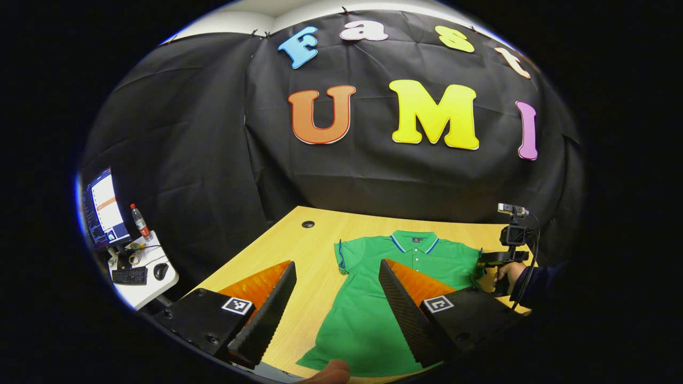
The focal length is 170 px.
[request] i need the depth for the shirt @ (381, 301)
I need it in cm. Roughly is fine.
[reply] about 31 centimetres
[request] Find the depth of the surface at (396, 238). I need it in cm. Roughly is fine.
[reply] about 55 centimetres
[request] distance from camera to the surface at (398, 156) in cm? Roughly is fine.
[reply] about 59 centimetres
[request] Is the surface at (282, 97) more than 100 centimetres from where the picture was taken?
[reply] no
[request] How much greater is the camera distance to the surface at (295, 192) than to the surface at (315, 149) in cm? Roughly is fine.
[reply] about 13 centimetres
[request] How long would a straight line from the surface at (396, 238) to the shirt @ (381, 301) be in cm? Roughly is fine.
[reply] about 28 centimetres
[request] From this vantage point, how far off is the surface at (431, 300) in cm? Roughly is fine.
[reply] about 7 centimetres
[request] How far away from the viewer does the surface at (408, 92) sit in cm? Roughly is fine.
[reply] about 48 centimetres
